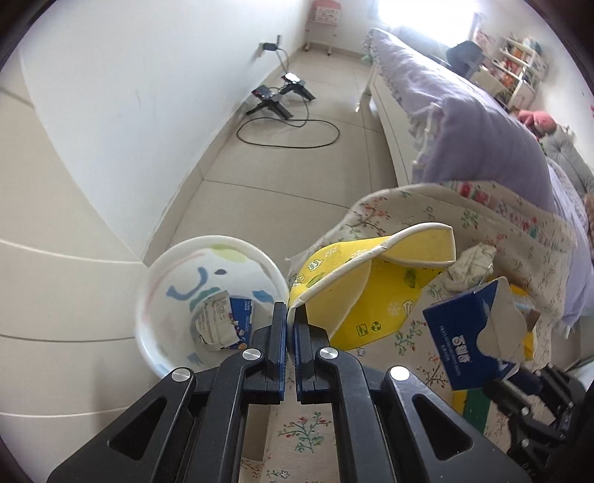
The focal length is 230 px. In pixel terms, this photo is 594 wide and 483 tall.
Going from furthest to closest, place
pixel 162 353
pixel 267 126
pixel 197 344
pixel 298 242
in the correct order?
pixel 267 126 > pixel 298 242 > pixel 197 344 > pixel 162 353

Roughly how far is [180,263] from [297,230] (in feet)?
1.424

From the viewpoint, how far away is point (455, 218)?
255mm

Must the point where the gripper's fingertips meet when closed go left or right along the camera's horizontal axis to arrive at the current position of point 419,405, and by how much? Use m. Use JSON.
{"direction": "right", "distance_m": 0.041}

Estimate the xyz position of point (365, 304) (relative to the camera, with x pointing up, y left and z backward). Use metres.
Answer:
(-0.034, -0.047, -0.135)

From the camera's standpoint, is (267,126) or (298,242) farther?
(267,126)

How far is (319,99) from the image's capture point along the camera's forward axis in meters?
1.140

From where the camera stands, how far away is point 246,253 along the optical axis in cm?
27.6

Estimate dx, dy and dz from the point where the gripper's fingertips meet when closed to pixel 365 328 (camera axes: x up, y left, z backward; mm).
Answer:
(-16, -48, -6)

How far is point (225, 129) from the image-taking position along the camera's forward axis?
0.793 m

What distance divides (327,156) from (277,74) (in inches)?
37.43

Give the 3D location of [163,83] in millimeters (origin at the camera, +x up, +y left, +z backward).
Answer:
(383, 294, -356)

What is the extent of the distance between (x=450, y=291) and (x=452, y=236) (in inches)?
7.22

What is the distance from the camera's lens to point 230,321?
1.215ft

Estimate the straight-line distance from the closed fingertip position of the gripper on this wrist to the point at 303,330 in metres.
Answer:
0.038

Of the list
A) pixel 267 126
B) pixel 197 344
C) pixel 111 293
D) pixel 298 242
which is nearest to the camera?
pixel 111 293

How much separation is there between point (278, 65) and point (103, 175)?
1.525 metres

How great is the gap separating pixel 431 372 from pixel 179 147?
28.69 inches

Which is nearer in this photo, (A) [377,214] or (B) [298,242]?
(A) [377,214]

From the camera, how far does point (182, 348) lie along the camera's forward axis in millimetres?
309

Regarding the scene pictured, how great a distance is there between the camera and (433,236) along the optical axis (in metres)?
0.130

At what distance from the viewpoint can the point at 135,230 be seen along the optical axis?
0.442 meters

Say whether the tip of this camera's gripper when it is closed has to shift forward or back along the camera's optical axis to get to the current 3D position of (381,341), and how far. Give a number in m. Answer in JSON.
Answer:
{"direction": "forward", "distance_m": 0.091}

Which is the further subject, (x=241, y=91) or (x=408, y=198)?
(x=241, y=91)

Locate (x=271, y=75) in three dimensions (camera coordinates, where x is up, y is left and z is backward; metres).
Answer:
(1.121, 0.122, -1.149)

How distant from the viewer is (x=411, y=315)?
23.9cm

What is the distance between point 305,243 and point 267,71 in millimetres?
1142
